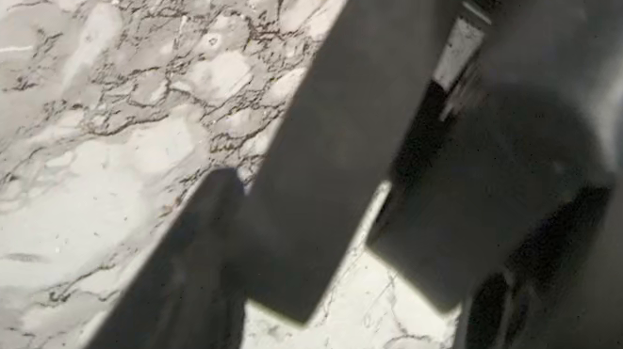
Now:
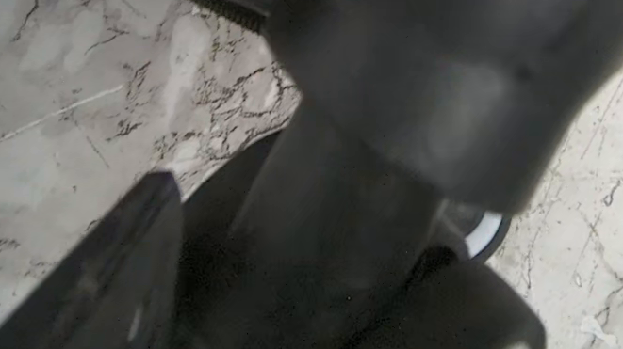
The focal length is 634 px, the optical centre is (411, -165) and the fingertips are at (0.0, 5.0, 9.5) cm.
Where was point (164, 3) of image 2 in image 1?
out of view
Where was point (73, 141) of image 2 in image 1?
out of view
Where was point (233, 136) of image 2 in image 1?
[115, 118]
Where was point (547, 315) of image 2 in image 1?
[333, 344]
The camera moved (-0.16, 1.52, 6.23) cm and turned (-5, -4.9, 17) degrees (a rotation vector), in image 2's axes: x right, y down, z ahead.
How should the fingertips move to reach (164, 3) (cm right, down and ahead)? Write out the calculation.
Same point in image 1: out of view, so can't triangulate
Depth by eye ≈ 29.2 cm
Right of the camera ≈ -11.4 cm
Down from the camera ≈ 7.3 cm
Offset = (right, down, depth) - fingertips = (-11.4, 7.3, 29.2) - (0.0, 5.0, 9.5) = (-11.4, 2.3, 19.7) cm
If I closed now, would that point be between the fingertips? no
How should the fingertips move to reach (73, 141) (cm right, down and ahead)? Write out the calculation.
Same point in image 1: out of view, so can't triangulate
Depth by eye ≈ 28.4 cm
Right of the camera ≈ -15.2 cm
Down from the camera ≈ 12.9 cm
Offset = (right, down, depth) - fingertips = (-15.2, 12.9, 28.4) - (0.0, 5.0, 9.5) = (-15.2, 7.9, 18.9) cm
If I closed now, would that point be between the fingertips? no
